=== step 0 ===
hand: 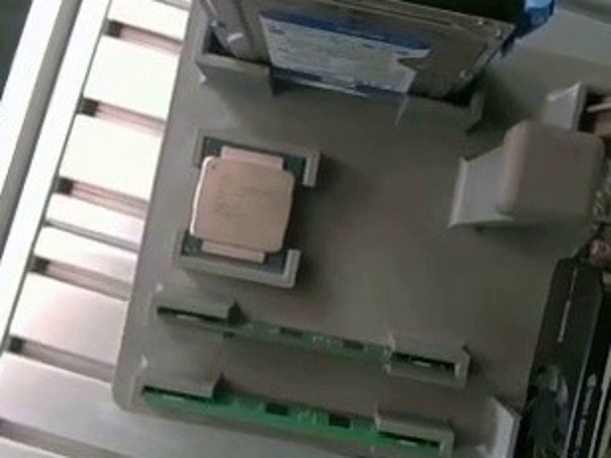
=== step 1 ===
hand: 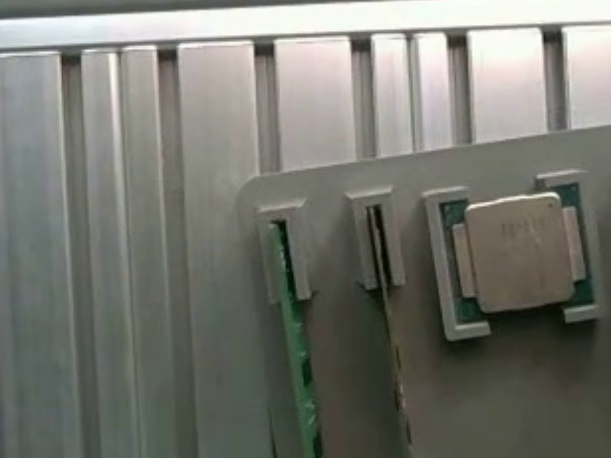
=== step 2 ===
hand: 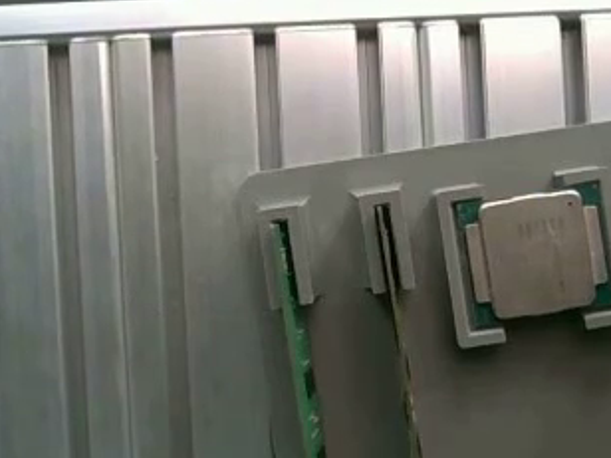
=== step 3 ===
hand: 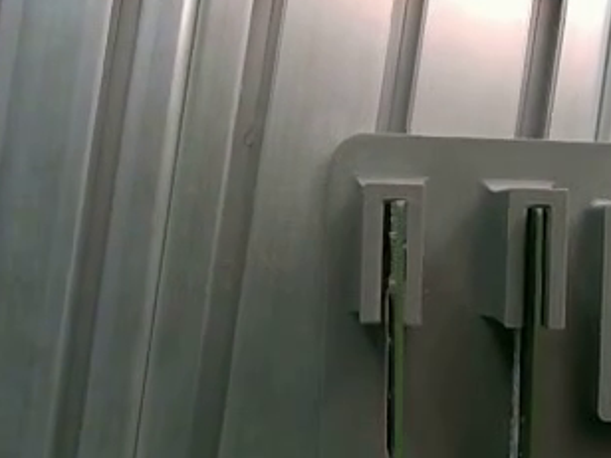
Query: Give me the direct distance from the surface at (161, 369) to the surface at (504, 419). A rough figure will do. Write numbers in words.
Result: ten centimetres
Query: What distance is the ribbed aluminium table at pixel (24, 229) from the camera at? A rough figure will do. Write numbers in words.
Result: twenty-three centimetres
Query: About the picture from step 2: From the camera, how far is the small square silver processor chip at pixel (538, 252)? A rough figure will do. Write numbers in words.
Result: twenty-eight centimetres
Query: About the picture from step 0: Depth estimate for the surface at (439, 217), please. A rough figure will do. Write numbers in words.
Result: thirty-seven centimetres
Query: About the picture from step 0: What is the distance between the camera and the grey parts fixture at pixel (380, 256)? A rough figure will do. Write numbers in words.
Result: thirty-seven centimetres
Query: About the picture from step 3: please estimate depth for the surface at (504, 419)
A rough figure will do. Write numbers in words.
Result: twenty-one centimetres
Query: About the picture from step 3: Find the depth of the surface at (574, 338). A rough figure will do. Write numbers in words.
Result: twenty-one centimetres
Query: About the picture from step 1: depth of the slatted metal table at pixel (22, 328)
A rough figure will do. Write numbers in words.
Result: thirty-two centimetres
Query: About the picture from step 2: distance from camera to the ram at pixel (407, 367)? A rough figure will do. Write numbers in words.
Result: twenty-eight centimetres
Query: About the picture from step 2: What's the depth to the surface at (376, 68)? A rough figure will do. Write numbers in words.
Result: thirty centimetres
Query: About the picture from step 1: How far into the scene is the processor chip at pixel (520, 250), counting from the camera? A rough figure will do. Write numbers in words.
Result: thirty centimetres
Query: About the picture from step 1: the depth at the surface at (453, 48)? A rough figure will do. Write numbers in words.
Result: thirty-two centimetres
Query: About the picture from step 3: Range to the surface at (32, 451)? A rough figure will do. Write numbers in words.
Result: twenty-three centimetres
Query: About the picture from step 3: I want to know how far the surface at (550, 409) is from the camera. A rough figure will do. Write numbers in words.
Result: twenty-one centimetres
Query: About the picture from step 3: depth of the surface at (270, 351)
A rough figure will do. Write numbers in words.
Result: twenty-two centimetres
